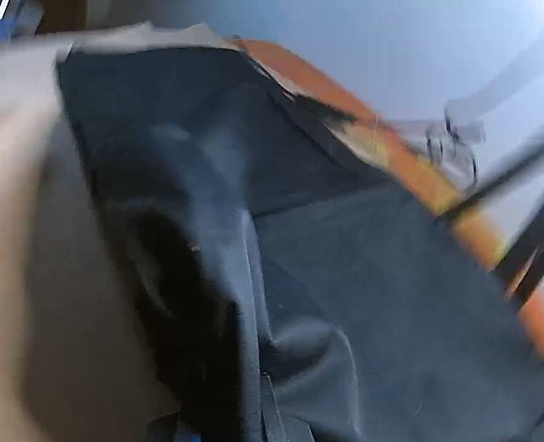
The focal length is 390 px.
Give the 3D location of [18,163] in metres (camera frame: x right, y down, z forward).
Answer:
(-0.167, -0.046, 0.223)

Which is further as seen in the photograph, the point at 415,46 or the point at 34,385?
the point at 415,46

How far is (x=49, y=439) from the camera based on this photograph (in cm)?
11.1

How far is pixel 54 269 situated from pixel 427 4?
1.364 ft

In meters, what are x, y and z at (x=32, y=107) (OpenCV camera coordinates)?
(-0.198, -0.106, 0.281)

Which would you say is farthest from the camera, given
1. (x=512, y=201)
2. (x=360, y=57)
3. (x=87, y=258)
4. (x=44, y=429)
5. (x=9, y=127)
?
(x=360, y=57)

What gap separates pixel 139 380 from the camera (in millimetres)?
144

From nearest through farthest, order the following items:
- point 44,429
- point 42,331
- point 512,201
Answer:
point 44,429 → point 42,331 → point 512,201

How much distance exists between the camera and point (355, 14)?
1.423 feet

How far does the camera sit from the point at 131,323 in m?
0.162

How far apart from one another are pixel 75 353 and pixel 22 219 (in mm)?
93

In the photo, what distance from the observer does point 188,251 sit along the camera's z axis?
0.329ft

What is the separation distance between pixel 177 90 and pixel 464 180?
255 mm

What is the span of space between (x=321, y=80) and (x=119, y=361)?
42.9 centimetres

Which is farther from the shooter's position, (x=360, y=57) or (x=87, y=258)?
(x=360, y=57)

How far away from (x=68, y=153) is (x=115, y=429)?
191mm

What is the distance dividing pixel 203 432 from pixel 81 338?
0.308 feet

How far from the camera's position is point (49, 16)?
1325 mm

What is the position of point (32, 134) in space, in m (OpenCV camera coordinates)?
(-0.175, -0.073, 0.252)

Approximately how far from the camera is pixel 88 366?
0.461ft

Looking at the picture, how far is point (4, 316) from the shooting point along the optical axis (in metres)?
0.142

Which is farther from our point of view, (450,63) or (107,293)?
(450,63)

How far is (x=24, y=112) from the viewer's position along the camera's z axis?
0.274 meters
